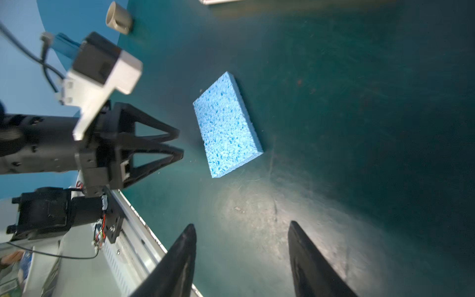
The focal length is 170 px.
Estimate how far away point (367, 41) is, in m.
0.16
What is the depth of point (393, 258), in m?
0.13
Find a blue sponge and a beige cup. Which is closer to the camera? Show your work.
Blue sponge: pixel (228, 133), depth: about 22.3 cm
Beige cup: pixel (119, 21), depth: about 47.8 cm
Compare the depths: 22.3 < 47.8
Closer to the camera: blue sponge
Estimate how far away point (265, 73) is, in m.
0.22
